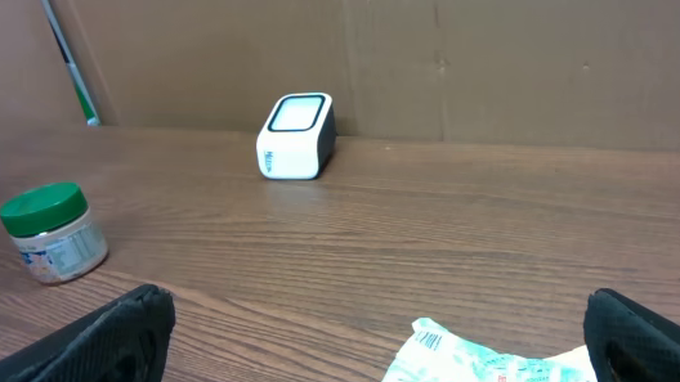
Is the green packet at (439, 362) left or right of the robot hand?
right
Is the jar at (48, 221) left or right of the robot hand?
left
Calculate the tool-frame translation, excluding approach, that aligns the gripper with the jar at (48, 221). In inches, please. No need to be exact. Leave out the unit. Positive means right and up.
[-13, -6]
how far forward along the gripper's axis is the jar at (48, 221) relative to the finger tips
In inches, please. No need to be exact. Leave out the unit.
10
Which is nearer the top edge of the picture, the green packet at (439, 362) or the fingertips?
the fingertips
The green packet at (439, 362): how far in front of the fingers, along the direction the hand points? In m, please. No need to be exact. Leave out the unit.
0.12
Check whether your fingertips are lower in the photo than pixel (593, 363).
no
